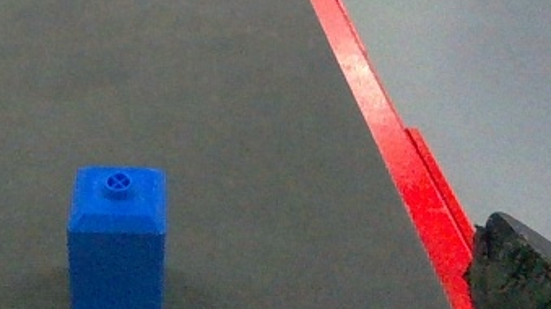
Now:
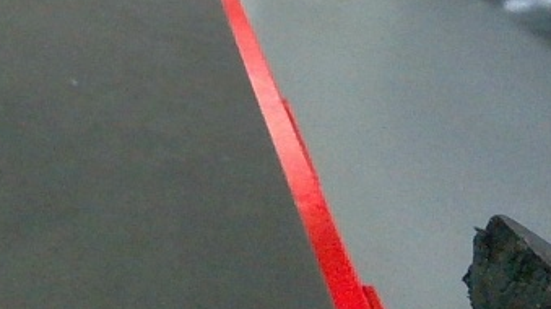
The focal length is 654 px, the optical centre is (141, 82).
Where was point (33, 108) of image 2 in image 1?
[87, 2]
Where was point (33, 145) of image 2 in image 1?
[86, 29]
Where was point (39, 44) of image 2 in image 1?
out of view
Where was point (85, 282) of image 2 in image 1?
[134, 123]
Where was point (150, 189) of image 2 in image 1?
[197, 58]
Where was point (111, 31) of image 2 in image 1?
out of view
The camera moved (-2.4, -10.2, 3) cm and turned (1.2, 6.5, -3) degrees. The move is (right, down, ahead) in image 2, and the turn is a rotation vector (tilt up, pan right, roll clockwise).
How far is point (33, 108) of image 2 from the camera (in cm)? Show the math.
In image 1: (87, 2)
Lens distortion: small
Without the rotation = (87, 2) rotated by (-1.2, -6.5, 3) degrees = (16, 10)
Shift in y = 10 − 108 = -98 px
Pixels from centre = 10 − 82 = -72 px
Depth = (focal length × move down − pixels from centre × move ahead) ÷ shift = (654 × (-10.2) − (-72) × 3) ÷ (-98) = (-6670.8 − (-216)) ÷ (-98) = -6454.8 ÷ (-98) = 65.9 cm
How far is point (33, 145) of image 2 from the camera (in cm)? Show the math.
In image 1: (86, 29)
Lens distortion: small
Without the rotation = (86, 29) rotated by (-1.2, -6.5, 3) degrees = (13, 37)
Shift in y = 37 − 145 = -108 px
Pixels from centre = 37 − 82 = -45 px
Depth = (focal length × move down − pixels from centre × move ahead) ÷ shift = (654 × (-10.2) − (-45) × 3) ÷ (-108) = (-6670.8 − (-135)) ÷ (-108) = -6535.8 ÷ (-108) = 60.5 cm
